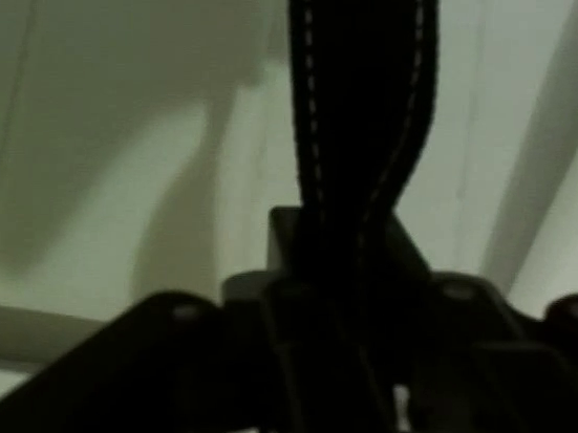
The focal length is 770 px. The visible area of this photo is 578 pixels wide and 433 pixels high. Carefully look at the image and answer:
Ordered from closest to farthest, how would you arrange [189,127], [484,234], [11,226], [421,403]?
1. [421,403]
2. [11,226]
3. [189,127]
4. [484,234]

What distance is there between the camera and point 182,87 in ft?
0.836

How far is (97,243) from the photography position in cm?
24.1

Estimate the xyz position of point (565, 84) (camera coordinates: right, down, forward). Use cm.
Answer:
(11.0, -5.4, 32.5)

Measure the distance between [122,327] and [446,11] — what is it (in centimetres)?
22.5

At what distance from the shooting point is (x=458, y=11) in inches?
11.90

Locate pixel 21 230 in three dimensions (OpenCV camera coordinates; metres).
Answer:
(-0.083, 0.004, 0.231)

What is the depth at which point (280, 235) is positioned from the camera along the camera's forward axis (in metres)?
0.158

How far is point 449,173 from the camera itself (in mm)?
297

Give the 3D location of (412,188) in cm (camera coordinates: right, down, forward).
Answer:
(4.4, -1.1, 29.0)

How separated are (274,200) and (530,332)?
5.91 inches

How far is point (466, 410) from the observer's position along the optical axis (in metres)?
0.110

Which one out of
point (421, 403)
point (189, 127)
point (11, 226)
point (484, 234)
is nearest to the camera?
point (421, 403)

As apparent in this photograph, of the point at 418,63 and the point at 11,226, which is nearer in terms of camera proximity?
the point at 418,63

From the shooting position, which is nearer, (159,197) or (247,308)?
(247,308)

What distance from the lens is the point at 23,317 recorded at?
0.231m

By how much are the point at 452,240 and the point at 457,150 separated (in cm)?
3.4

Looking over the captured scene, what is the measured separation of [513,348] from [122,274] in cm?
15.9

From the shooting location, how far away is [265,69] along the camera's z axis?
26.8 centimetres

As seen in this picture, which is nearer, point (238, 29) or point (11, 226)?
point (11, 226)

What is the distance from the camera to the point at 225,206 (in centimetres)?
26.0

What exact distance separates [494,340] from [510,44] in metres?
0.220

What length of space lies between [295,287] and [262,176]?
0.458ft
